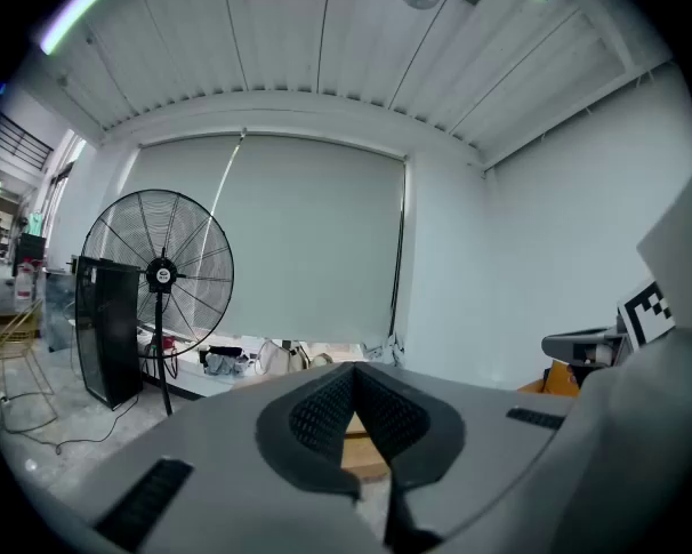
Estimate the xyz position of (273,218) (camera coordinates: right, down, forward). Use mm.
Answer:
(-617, -494, 1370)

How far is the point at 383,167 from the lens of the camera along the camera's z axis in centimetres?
159.2

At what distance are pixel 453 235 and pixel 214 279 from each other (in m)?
1.837

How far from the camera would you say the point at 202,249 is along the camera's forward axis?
73.7cm

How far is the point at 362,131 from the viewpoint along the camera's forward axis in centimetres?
140.5

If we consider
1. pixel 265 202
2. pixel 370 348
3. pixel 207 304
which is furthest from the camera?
pixel 265 202

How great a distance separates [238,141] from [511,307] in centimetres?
313.1

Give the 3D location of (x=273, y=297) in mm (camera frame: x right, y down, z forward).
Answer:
(-588, 166, 1339)

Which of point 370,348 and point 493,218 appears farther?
point 493,218

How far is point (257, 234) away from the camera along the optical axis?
133.7cm

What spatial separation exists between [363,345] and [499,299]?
1.425m

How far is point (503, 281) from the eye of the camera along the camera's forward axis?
1.342m

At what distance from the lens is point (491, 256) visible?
148.9 cm

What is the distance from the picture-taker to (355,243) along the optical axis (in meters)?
1.501

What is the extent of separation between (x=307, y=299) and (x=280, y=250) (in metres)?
0.465

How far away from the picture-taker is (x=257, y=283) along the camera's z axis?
1.317m

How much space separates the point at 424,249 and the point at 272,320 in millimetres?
1372

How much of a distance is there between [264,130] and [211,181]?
28.14 inches

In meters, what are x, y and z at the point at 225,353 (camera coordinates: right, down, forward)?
(-0.902, 0.567, 1.081)

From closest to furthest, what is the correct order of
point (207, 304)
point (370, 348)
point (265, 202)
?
point (207, 304), point (370, 348), point (265, 202)

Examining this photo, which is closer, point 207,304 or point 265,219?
point 207,304

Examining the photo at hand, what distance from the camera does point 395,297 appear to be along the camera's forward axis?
1.531 meters

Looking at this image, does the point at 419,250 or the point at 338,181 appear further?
the point at 338,181
